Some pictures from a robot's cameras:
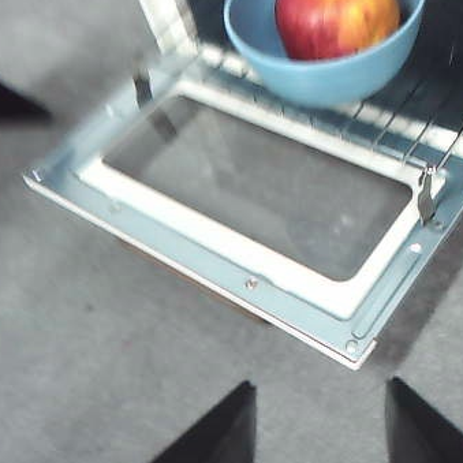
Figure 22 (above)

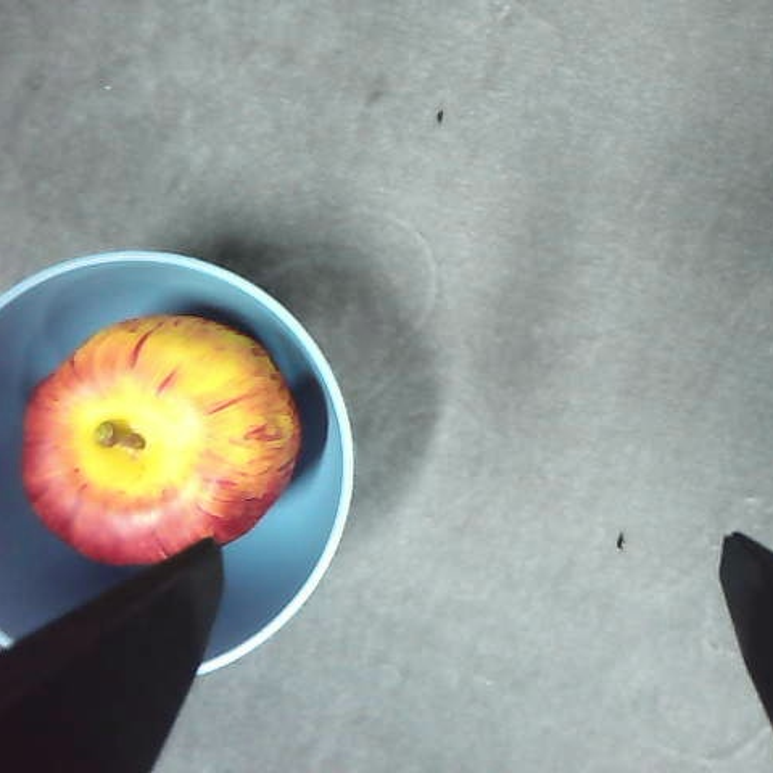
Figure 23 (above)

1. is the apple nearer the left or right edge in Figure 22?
right
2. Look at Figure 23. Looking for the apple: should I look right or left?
left
